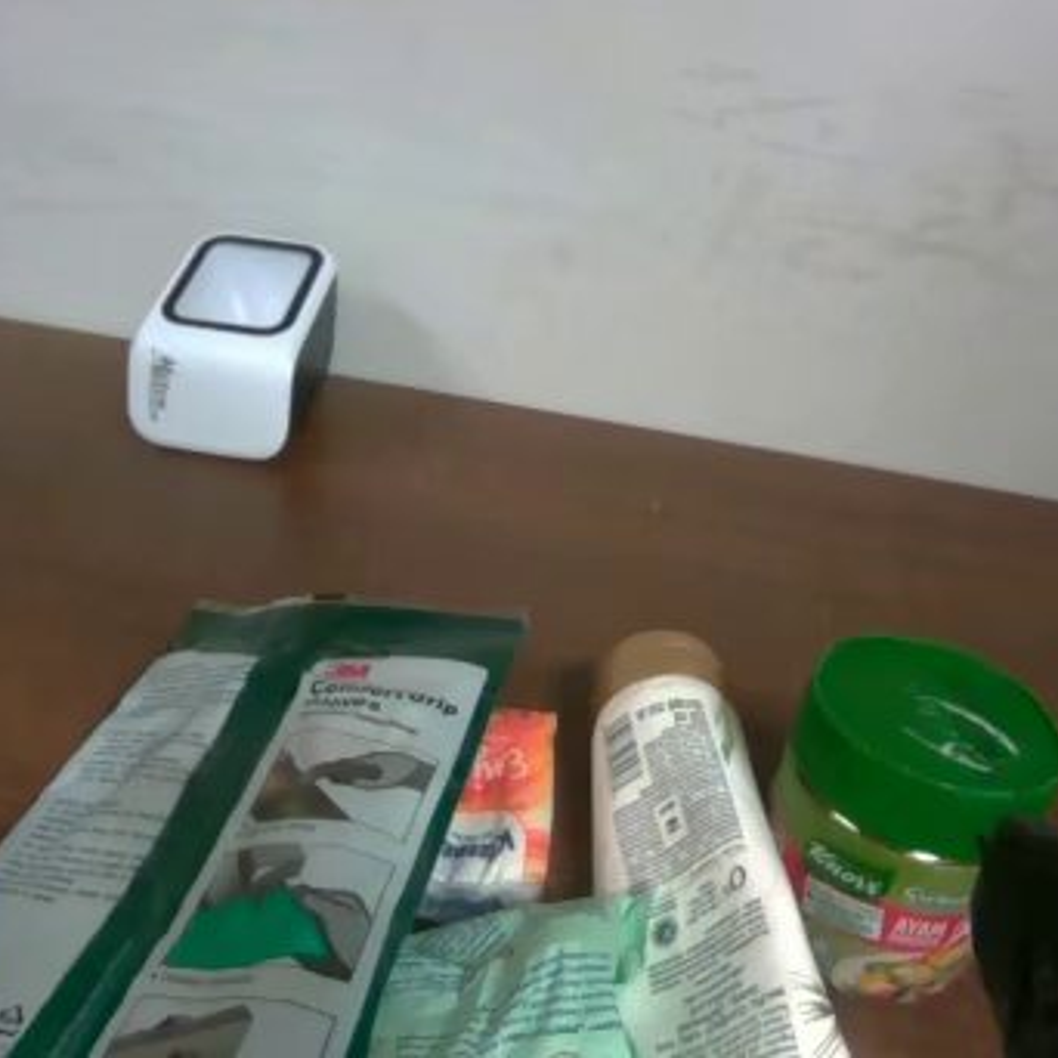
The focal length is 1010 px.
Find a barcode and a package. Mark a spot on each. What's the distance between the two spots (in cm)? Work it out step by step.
Barcode: at (626, 759), depth ≈ 31.0 cm
Package: at (487, 877), depth ≈ 28.3 cm
Offset in the image plane ≈ 5.1 cm
Depth offset = 31.0 - 28.3 = 2.7 cm
Straight-line distance = √(offset in the image plane² + depth offset²) = √(5.1² + 2.7²) = 5.8 cm
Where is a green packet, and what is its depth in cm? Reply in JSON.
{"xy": [211, 861], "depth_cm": 27.4}
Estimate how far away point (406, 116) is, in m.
0.577
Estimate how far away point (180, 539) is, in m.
0.470
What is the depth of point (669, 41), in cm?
52.7
